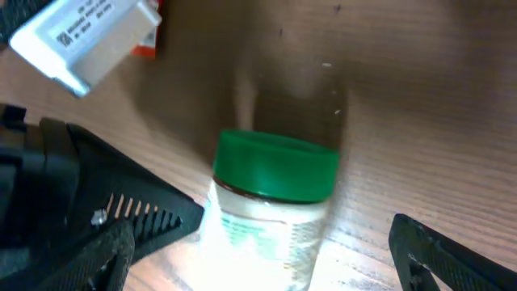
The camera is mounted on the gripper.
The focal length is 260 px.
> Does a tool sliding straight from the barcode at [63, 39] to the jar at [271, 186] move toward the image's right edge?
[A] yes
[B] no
[A] yes
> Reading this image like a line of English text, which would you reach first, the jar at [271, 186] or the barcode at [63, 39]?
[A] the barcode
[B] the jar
[A] the barcode
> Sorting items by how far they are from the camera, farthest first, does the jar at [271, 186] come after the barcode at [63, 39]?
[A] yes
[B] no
[B] no
